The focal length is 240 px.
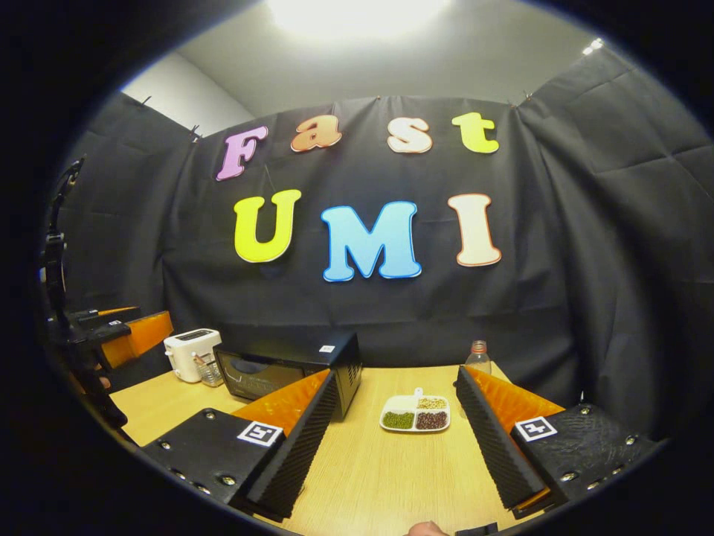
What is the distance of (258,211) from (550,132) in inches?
49.97

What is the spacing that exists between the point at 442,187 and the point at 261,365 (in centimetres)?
82.4

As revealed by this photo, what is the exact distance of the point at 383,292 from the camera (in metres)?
0.776

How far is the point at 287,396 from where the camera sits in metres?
0.109

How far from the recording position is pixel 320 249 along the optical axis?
2.732 ft

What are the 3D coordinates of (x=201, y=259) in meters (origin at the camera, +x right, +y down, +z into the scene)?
(-0.723, -0.047, 0.932)

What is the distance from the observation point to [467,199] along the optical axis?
0.745 meters

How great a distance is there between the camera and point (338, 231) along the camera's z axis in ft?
2.702

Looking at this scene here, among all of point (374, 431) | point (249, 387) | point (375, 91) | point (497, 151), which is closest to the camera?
point (374, 431)

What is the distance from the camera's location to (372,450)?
32.5 cm

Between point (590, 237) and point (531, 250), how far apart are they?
0.235m

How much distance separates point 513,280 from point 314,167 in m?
0.877

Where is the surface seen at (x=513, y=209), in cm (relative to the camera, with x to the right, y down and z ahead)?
(54.9, -24.4, 69.9)

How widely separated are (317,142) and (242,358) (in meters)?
0.923

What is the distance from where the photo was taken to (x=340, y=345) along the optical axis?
0.530 m

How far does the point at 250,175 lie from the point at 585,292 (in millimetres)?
1398

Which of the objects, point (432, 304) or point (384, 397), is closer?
point (384, 397)

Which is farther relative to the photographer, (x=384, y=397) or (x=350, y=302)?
(x=350, y=302)

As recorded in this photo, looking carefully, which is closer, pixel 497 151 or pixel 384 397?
pixel 384 397

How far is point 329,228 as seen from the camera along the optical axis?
83.0 cm

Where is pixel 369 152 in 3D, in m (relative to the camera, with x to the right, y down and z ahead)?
(0.032, -0.506, 0.835)

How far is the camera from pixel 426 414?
0.413m

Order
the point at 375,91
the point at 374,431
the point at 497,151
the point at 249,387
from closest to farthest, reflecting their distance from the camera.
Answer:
the point at 374,431 < the point at 249,387 < the point at 497,151 < the point at 375,91
